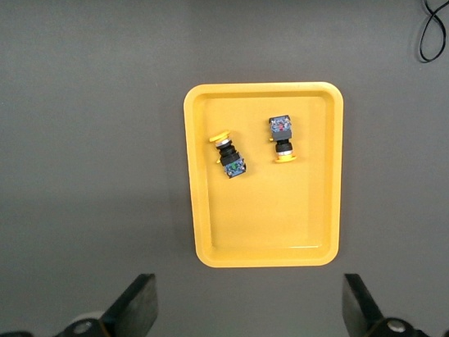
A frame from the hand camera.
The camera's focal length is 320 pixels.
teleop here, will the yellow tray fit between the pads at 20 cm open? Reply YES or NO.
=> NO.
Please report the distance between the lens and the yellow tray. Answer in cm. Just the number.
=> 60.3
